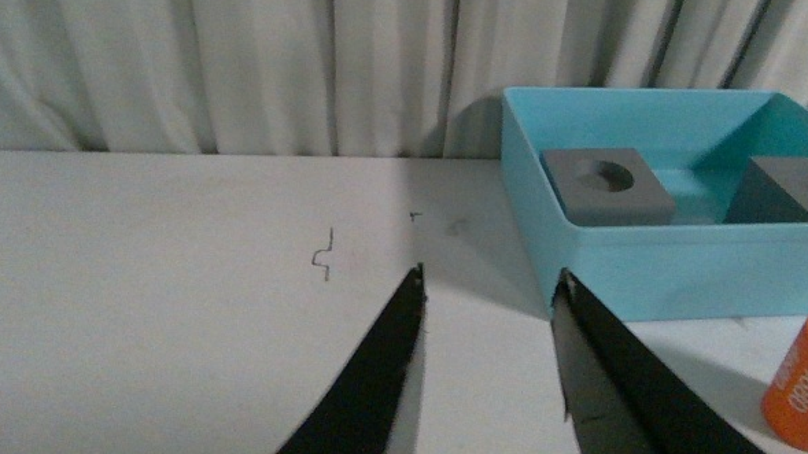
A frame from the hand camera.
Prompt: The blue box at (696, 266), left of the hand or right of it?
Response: right

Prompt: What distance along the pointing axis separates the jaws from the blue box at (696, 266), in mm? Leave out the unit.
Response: 229

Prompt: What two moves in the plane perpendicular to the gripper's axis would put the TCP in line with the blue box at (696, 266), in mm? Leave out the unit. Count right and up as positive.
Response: 188, -200

